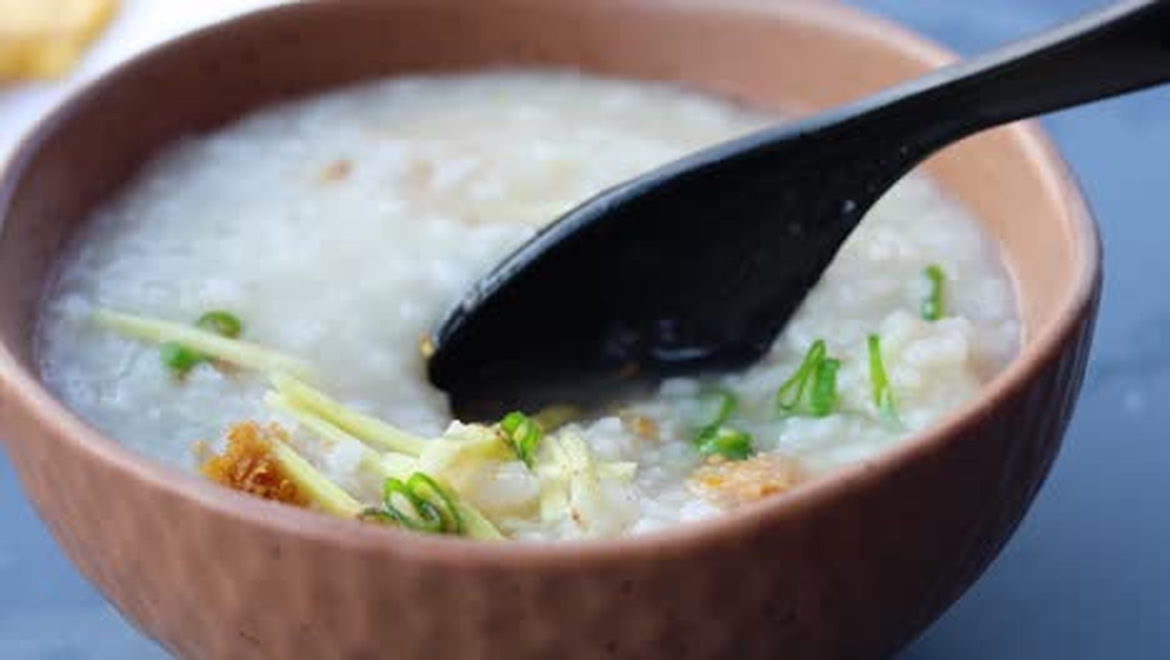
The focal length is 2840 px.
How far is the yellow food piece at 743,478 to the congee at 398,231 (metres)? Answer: 0.081 metres.
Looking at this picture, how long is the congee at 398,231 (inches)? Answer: 4.9 inches.
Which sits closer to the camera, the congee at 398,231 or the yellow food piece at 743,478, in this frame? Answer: The yellow food piece.
